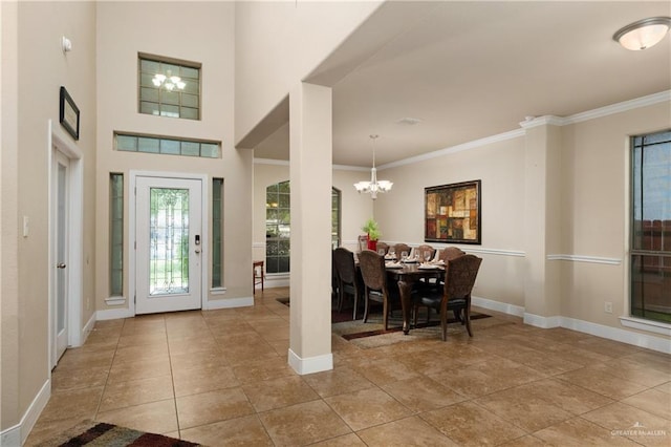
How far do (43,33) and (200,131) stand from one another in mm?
2885

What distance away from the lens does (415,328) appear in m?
4.53

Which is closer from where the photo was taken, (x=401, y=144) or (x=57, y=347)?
(x=57, y=347)

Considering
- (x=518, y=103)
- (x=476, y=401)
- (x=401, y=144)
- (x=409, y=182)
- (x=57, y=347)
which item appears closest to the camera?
(x=476, y=401)

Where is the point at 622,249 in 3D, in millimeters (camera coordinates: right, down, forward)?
(3278, 294, 4141)

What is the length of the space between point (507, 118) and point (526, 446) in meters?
3.89

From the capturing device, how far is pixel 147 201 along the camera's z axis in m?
5.21

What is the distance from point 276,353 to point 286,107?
8.13ft

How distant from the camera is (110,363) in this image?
336 centimetres

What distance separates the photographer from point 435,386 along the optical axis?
2.88 meters

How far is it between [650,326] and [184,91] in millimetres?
6672

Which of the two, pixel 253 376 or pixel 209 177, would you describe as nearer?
pixel 253 376

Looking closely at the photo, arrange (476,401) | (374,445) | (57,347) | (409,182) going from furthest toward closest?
(409,182), (57,347), (476,401), (374,445)

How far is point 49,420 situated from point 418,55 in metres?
3.74

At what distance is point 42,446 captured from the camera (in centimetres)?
208

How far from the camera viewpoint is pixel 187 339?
4098 mm

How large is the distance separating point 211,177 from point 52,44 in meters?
2.85

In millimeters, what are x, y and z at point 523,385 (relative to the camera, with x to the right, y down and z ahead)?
(1517, 1306, 2920)

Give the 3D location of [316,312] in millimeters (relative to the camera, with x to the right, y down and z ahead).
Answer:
(-169, 770, 3146)

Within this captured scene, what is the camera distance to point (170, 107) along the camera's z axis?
5434mm

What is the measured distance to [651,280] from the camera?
13.0 ft

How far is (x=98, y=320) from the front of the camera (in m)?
4.89
